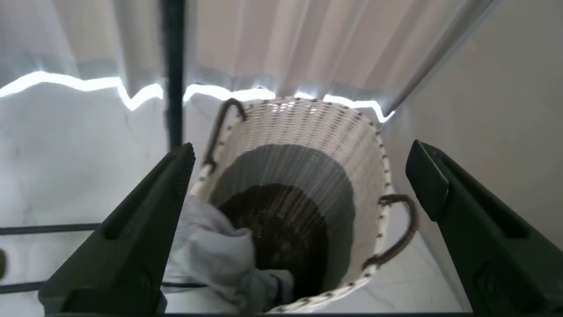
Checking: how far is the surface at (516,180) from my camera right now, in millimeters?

817 mm

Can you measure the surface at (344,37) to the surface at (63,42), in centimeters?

101 cm

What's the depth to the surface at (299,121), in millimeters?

640 mm

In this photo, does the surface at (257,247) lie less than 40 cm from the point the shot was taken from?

Nope

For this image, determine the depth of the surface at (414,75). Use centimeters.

130 cm

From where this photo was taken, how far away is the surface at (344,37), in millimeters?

1133 mm

